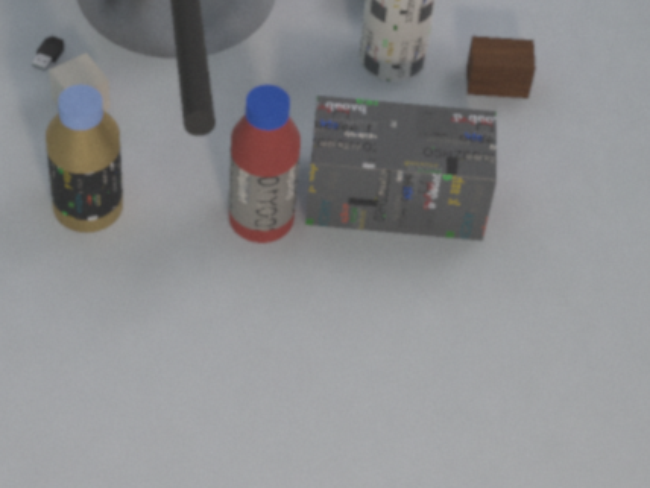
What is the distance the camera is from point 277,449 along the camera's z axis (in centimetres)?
112.1

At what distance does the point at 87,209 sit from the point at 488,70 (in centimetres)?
33.1

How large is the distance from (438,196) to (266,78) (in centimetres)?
20.0

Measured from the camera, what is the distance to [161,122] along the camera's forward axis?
128.6 cm

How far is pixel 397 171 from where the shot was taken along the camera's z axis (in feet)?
3.870

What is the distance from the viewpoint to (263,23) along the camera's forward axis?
135.5cm

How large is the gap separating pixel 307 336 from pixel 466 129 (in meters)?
0.187

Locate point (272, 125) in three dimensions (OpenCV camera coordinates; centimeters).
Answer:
(-3.5, -8.0, 113.4)

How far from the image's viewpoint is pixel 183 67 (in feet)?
3.835

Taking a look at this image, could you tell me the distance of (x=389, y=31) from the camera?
127.7 cm

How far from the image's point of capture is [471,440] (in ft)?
3.725

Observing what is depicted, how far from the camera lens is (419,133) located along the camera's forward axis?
3.942 feet

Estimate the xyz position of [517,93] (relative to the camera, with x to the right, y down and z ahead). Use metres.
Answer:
(0.150, -0.117, 1.320)

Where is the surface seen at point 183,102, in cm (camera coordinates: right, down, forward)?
(-9.7, -9.6, 114.5)

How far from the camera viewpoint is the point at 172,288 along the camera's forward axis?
47.00 inches
